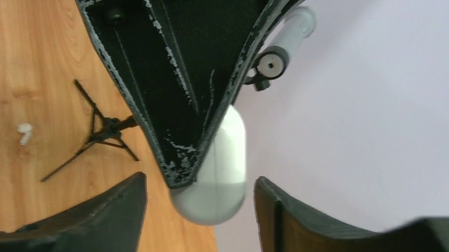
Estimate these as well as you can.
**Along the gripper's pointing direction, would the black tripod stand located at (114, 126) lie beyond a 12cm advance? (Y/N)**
Y.

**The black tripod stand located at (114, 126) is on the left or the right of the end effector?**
Left.

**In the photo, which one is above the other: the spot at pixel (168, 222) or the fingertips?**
The fingertips.

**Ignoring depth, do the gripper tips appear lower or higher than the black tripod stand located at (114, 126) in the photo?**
Lower.

